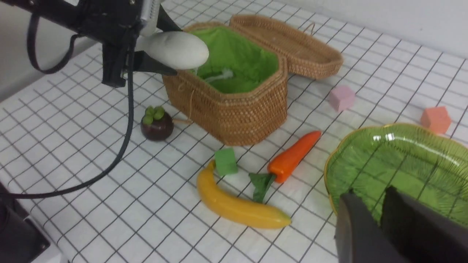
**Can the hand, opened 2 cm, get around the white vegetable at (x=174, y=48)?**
no

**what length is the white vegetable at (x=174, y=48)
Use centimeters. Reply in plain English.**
8.2 cm.

